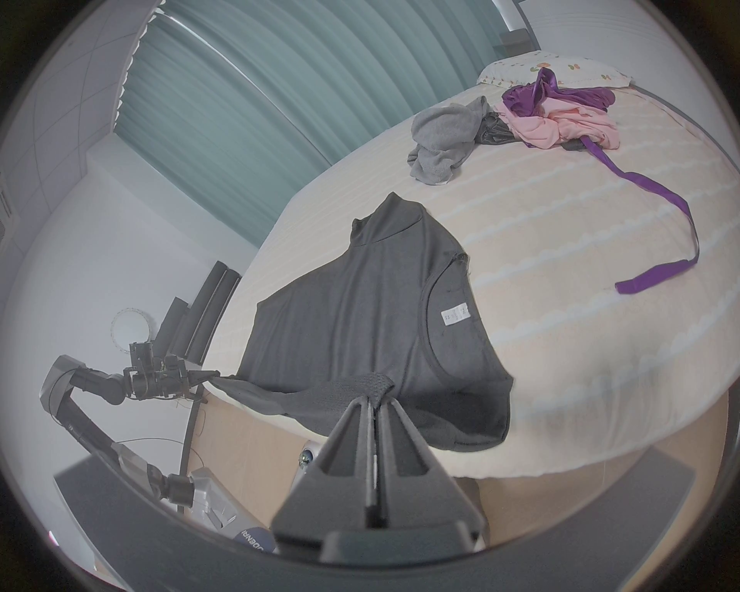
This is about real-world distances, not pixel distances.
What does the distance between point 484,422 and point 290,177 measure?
6.889 ft

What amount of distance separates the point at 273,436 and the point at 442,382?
1.122 meters

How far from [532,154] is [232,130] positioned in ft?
7.016

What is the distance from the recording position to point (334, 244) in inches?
20.27

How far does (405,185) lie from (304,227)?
0.475m

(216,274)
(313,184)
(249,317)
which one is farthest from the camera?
(216,274)

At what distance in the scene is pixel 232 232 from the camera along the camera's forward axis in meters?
2.299

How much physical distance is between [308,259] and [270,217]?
1.942 metres

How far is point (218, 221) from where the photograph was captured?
213.1 cm

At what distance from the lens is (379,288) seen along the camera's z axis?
1.075 feet

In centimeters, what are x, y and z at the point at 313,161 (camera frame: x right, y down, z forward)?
(-48.0, -115.1, 149.0)

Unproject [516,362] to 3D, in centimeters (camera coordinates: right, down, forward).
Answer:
(14.5, 6.6, 16.5)

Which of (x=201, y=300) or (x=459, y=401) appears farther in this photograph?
(x=201, y=300)

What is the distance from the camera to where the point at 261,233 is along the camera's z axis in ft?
7.521

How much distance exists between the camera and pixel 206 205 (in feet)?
6.263

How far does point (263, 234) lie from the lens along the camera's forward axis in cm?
230.9

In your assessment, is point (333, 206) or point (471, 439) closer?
point (471, 439)

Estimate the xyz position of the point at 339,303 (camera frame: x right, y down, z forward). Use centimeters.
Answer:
(-5.5, 1.4, 36.8)

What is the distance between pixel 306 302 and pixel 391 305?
22.5 cm

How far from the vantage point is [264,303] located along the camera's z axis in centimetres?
59.6

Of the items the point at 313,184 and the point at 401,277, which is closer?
the point at 401,277

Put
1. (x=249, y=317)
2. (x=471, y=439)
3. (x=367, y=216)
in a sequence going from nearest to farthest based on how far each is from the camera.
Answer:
1. (x=471, y=439)
2. (x=367, y=216)
3. (x=249, y=317)

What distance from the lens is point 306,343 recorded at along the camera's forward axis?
0.369 m
